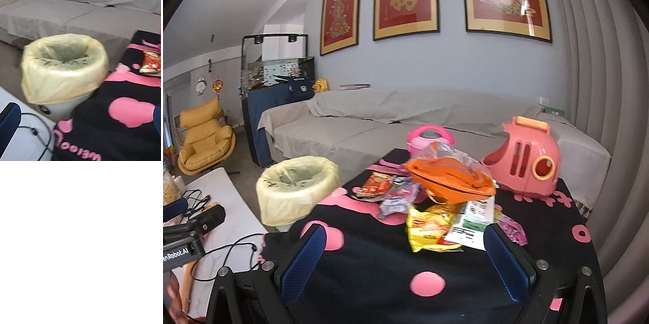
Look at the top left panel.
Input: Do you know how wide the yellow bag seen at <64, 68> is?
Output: Around 23.2 cm, I'd say.
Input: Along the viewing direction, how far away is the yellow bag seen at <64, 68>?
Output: Close to 36.9 cm.
